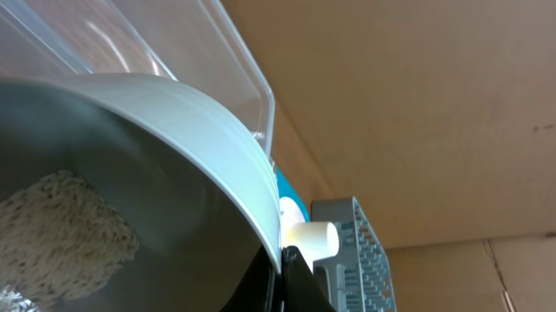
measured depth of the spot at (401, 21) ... 52cm.
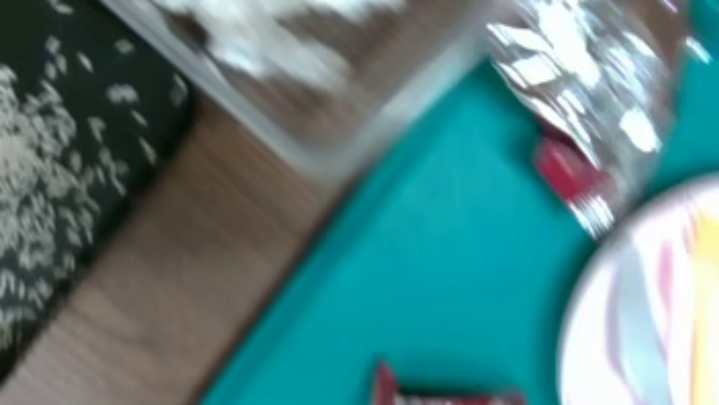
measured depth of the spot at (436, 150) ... 32cm.
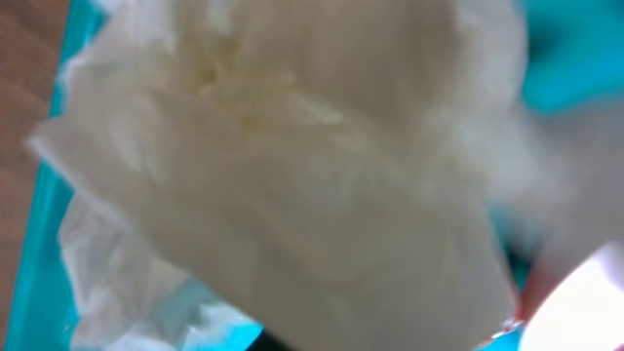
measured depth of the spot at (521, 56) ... 7cm.
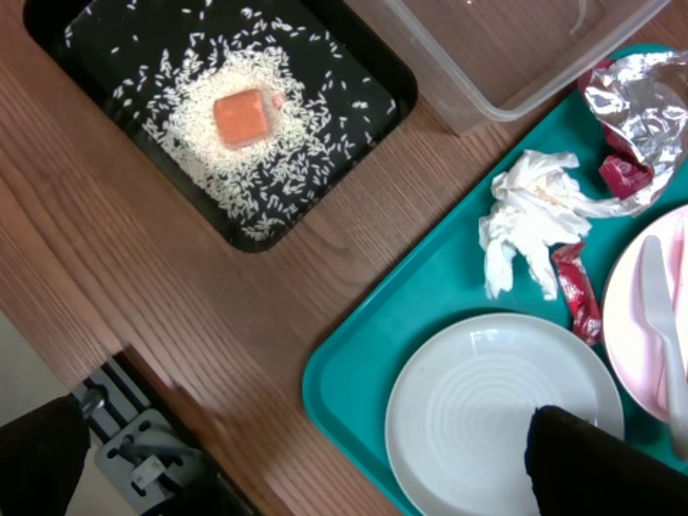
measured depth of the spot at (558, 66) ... 39cm.
